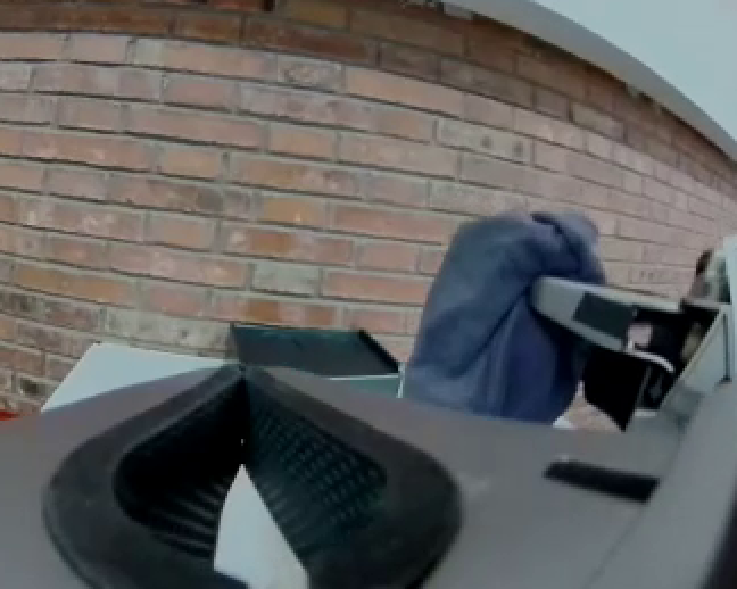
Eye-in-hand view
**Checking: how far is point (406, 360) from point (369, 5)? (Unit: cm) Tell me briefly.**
Looks like 67.0 cm.

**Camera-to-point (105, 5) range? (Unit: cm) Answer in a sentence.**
Its depth is about 30.9 cm.

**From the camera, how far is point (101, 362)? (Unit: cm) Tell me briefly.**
About 44.7 cm from the camera.

